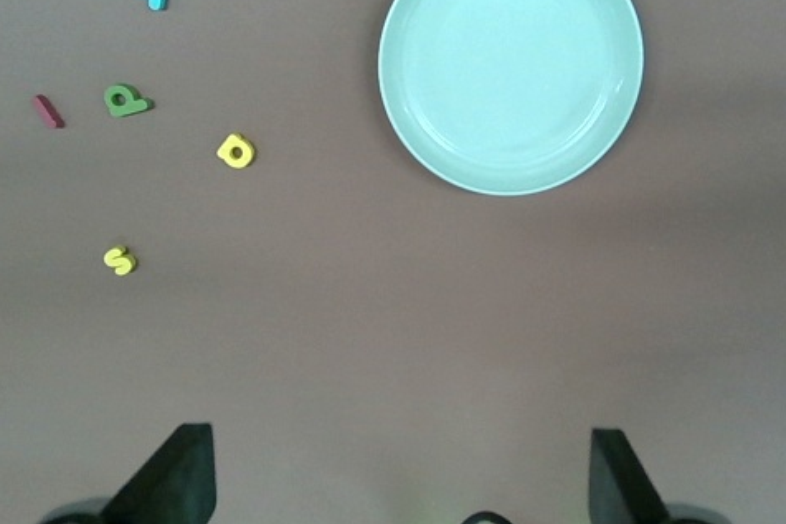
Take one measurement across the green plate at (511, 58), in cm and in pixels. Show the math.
True size: about 19.8 cm
Opposite edges: (377, 61), (643, 61)
Size in pixels = 643 - 377 = 266 px
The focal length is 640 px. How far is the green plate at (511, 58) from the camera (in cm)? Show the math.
Distance = focal length * true size / size in pixels = 640 * 19.8 / 266 = 47.6 cm
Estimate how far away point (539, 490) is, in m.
0.65
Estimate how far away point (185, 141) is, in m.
0.53
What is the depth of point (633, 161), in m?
0.53
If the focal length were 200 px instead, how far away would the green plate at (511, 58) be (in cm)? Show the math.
Distance = focal length * true size / size in pixels = 200 * 19.8 / 266 = 14.9 cm
